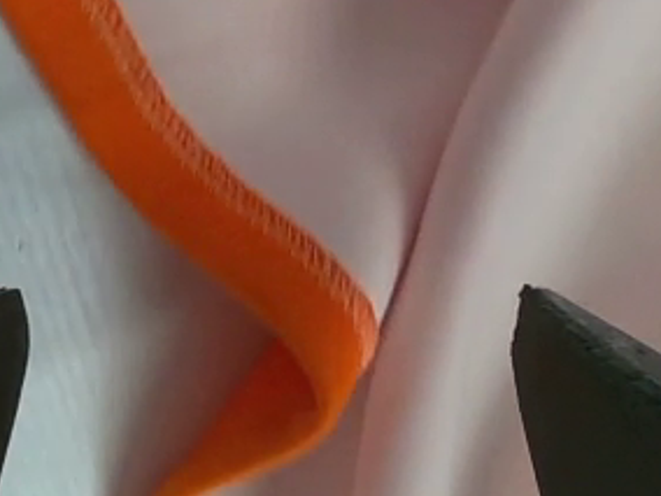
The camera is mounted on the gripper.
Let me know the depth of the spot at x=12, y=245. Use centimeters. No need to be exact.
18 cm.
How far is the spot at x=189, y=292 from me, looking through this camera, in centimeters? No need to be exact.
21 cm.
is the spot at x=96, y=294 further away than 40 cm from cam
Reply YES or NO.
NO.
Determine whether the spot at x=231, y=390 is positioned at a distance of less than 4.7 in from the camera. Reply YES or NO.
NO.
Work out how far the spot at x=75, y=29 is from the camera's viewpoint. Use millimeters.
167 mm.
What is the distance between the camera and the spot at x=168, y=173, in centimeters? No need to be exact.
18 cm.
